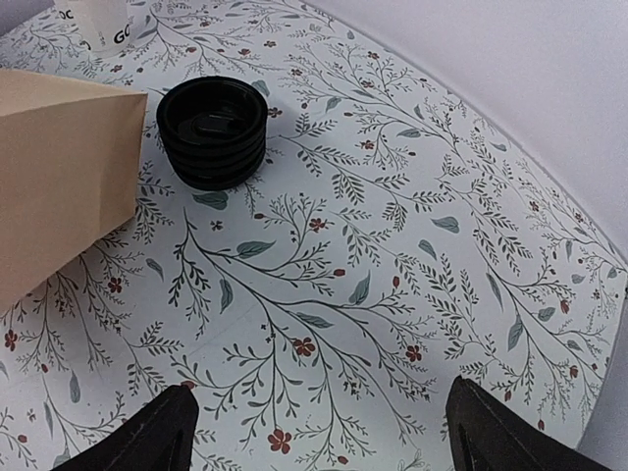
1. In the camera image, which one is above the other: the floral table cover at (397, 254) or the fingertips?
the floral table cover at (397, 254)
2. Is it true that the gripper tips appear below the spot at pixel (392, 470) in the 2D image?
no
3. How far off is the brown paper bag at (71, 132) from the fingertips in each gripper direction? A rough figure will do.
left: 14 centimeters; up: 8 centimeters; forward: 10 centimeters
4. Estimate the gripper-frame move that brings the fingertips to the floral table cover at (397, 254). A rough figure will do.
right: 7 centimeters; down: 5 centimeters; forward: 19 centimeters
